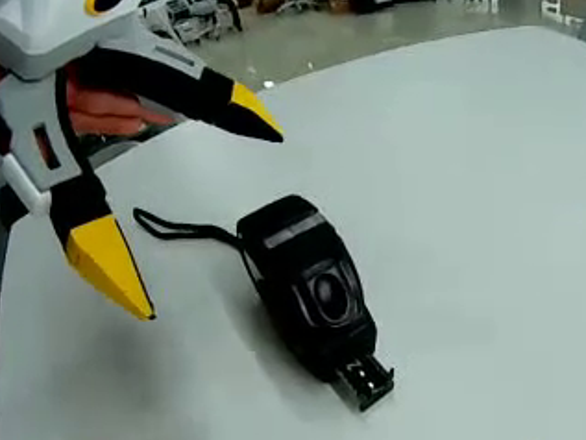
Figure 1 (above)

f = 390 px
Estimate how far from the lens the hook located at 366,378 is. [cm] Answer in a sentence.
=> The z-distance from the camera to the hook located at 366,378 is 19.6 centimetres.
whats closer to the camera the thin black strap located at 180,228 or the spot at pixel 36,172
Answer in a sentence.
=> Depth-wise, of the thin black strap located at 180,228 and the spot at pixel 36,172, the nearer is the spot at pixel 36,172.
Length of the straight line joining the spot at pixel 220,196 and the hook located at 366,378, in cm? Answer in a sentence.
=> distance from the spot at pixel 220,196 to the hook located at 366,378 is roughly 23.9 centimetres
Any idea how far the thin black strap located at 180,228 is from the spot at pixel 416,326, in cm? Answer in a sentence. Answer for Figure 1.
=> The distance of the thin black strap located at 180,228 from the spot at pixel 416,326 is about 22.6 centimetres.
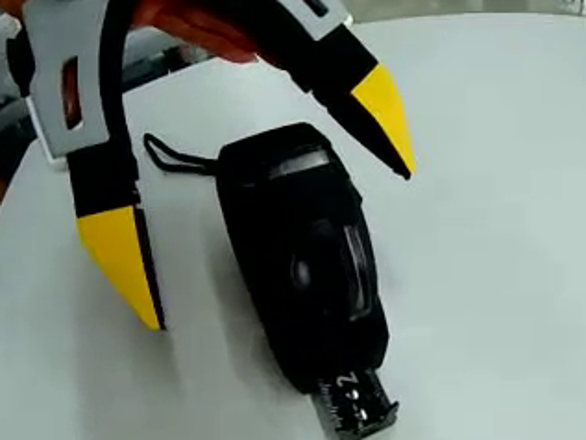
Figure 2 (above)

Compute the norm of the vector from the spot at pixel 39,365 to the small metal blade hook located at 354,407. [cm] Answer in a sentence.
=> The vector from the spot at pixel 39,365 to the small metal blade hook located at 354,407 has a length of 18.3 centimetres.
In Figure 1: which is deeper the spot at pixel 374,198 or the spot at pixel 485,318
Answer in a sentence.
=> Of the spot at pixel 374,198 and the spot at pixel 485,318, the one farther from the camera is the spot at pixel 374,198.
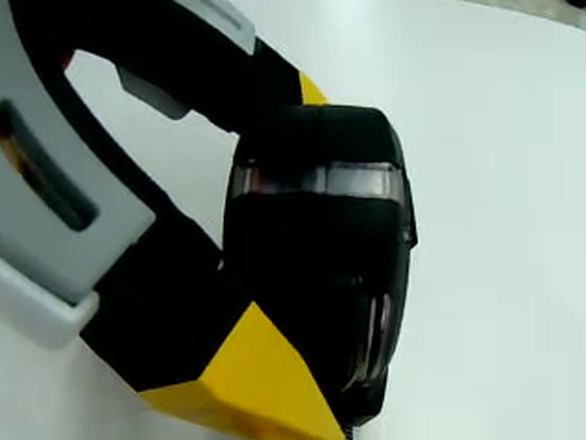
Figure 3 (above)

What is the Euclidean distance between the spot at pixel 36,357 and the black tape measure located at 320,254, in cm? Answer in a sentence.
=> The vector from the spot at pixel 36,357 to the black tape measure located at 320,254 has a length of 15.4 centimetres.
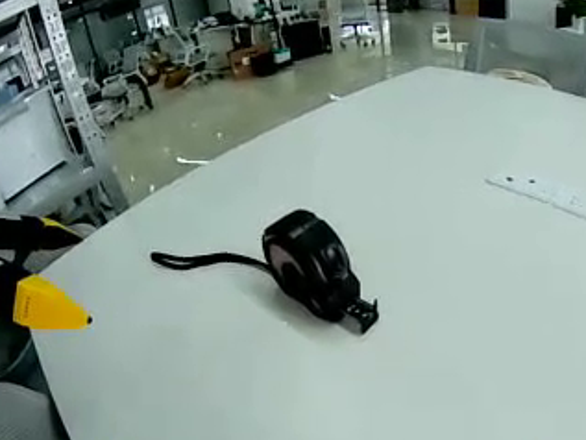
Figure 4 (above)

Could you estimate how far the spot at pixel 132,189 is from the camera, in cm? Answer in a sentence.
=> The spot at pixel 132,189 is at a depth of 270.7 centimetres.
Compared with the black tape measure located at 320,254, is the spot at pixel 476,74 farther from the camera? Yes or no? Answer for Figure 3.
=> Yes.
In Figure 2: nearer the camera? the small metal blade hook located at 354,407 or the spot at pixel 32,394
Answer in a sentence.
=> From the camera's viewpoint, the closer of the small metal blade hook located at 354,407 and the spot at pixel 32,394 is the small metal blade hook located at 354,407.
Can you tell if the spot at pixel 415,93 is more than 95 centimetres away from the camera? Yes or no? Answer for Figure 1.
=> No.
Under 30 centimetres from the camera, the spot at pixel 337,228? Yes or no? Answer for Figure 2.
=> Yes.
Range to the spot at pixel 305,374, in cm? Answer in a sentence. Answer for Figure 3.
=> The spot at pixel 305,374 appears at a camera distance of 7.6 centimetres.
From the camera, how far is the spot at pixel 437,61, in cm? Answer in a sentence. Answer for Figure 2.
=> The depth of the spot at pixel 437,61 is 37.1 centimetres.
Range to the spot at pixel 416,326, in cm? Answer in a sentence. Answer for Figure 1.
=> The spot at pixel 416,326 lies at roughly 22.9 centimetres from the camera.
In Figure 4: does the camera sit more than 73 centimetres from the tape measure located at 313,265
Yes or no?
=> No.
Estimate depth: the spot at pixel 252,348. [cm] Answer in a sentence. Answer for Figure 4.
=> Along the camera's viewing axis, the spot at pixel 252,348 is 33.8 centimetres out.
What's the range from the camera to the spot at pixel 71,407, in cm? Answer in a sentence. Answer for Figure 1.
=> The spot at pixel 71,407 lies at roughly 22.8 centimetres from the camera.
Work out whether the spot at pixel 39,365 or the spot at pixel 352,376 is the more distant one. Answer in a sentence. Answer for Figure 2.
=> Between the spot at pixel 39,365 and the spot at pixel 352,376, the one lying at greater depth is the spot at pixel 39,365.
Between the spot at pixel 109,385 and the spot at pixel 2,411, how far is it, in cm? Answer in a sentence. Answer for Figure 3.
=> The direct distance between the spot at pixel 2,411 and the spot at pixel 109,385 works out to 6.6 centimetres.
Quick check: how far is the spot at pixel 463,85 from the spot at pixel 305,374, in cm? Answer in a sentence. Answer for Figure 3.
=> Between the spot at pixel 463,85 and the spot at pixel 305,374, the distance is 26.1 centimetres.
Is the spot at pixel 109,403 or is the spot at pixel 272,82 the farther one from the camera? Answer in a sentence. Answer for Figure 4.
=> Between the spot at pixel 109,403 and the spot at pixel 272,82, the greater distance from the camera belongs to the spot at pixel 272,82.
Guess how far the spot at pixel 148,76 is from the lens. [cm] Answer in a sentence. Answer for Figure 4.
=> Looking through the camera, the spot at pixel 148,76 is about 517.2 centimetres away.
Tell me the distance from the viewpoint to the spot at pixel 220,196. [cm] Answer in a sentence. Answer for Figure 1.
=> The depth at the spot at pixel 220,196 is 37.9 centimetres.
